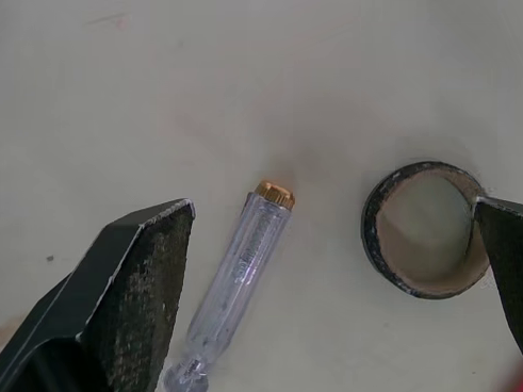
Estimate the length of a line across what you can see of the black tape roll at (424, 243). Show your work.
Physical size ≈ 4.1 cm
Opposite edges: (418, 162), (428, 298)
Size in pixels = √((428 - 418)² + (298 - 162)²) = 136 px
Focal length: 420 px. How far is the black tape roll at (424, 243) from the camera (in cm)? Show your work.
Depth = focal length · physical size / size in pixels = 420 · 4.1 / 136 = 12.7 cm
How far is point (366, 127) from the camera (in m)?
0.129
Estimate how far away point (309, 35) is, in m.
0.129
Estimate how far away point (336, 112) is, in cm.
12.9
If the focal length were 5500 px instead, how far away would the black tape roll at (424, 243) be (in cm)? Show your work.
Depth = focal length · physical size / size in pixels = 5500 · 4.1 / 136 = 165.8 cm
